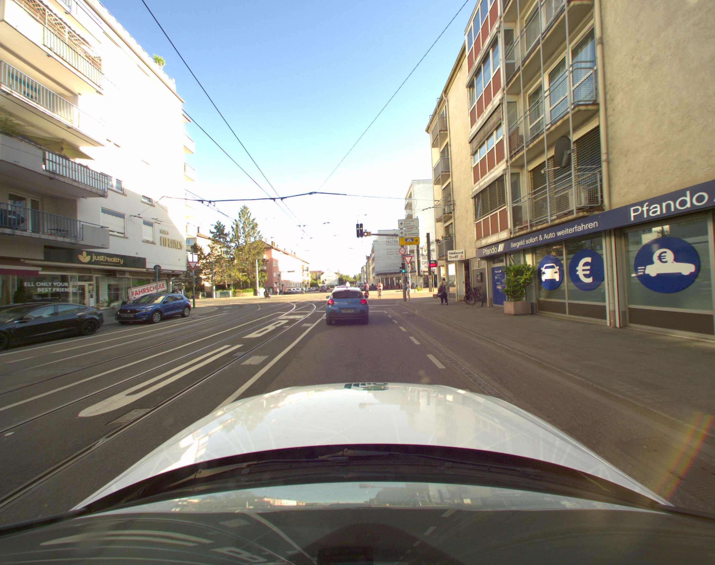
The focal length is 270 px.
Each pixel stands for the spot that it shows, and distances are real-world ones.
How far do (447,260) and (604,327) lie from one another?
10.0 m

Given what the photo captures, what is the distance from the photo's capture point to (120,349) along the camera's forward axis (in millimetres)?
7189

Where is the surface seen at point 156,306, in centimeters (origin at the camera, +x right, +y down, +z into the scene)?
(-1105, 136, 1435)

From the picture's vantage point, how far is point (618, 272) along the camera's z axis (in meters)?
6.71

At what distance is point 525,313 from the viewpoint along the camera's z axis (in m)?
9.88

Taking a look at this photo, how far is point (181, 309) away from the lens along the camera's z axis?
16388 mm

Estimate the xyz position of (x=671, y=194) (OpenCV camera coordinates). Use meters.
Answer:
(5.88, -1.61, 5.08)

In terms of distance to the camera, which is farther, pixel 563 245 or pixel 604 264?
pixel 563 245

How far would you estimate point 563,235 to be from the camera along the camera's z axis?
25.6ft

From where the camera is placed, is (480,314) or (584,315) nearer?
(584,315)

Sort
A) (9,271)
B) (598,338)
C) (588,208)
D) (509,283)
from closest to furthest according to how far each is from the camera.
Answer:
(598,338)
(588,208)
(509,283)
(9,271)

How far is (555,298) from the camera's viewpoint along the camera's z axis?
8996 mm

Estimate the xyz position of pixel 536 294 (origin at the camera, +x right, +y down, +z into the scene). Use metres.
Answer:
(6.45, 0.49, 9.95)

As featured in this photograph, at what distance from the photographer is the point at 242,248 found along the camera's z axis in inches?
2430

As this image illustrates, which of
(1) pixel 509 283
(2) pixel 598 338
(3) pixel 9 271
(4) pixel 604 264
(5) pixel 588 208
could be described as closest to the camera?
(2) pixel 598 338

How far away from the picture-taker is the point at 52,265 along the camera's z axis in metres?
13.2

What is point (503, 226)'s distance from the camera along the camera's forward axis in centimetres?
1076

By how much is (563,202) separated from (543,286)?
10.4 feet

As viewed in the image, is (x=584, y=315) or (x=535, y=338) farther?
(x=584, y=315)

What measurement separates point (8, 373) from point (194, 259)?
74.6 feet

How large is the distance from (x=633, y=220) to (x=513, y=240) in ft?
14.6

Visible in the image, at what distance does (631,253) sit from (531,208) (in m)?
3.96

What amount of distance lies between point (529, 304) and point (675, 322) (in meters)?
4.28
